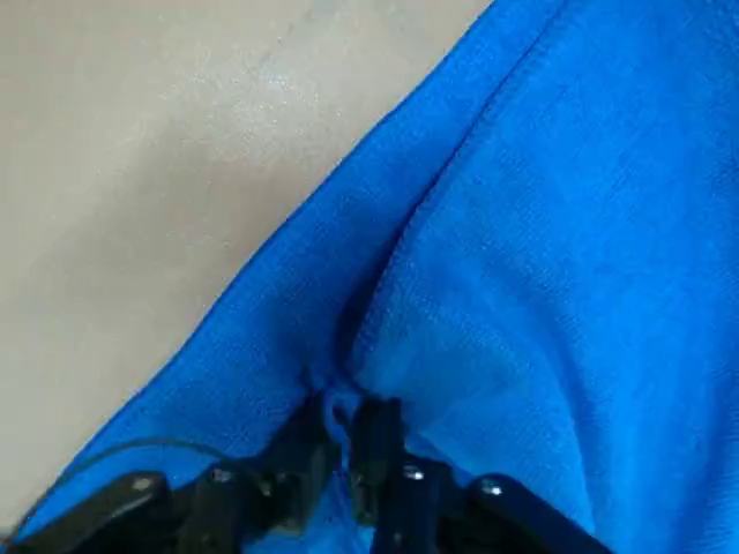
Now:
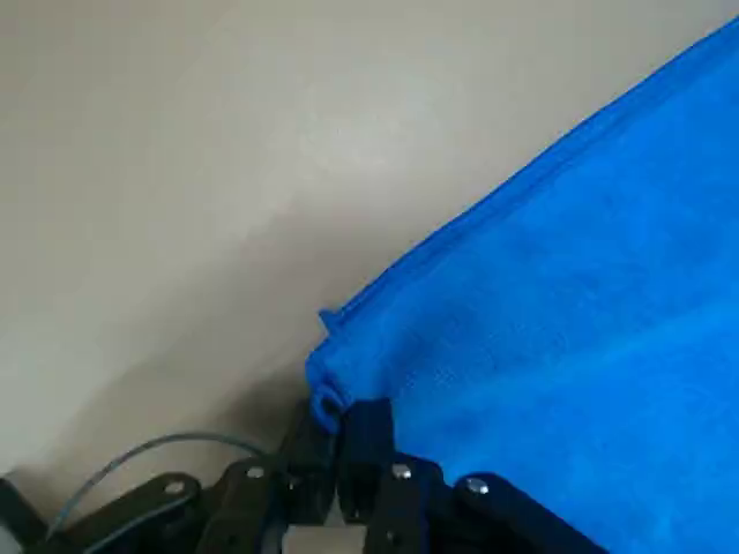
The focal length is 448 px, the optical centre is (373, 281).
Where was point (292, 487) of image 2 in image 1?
on the gripper
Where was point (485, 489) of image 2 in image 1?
on the gripper
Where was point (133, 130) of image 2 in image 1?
out of view
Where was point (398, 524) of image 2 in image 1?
on the gripper
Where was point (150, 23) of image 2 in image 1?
out of view
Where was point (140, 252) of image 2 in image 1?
out of view
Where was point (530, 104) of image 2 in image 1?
[186, 234]
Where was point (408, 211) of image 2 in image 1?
[62, 400]
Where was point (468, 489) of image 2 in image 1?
on the gripper
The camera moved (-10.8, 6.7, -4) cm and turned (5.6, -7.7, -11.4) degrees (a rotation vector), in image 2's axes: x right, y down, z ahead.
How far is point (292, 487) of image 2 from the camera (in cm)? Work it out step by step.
In image 1: it moves with the camera, so can't triangulate
Depth by eye ~ 10.9 cm
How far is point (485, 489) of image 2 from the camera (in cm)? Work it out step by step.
In image 1: it moves with the camera, so can't triangulate
Depth by eye ~ 9.9 cm
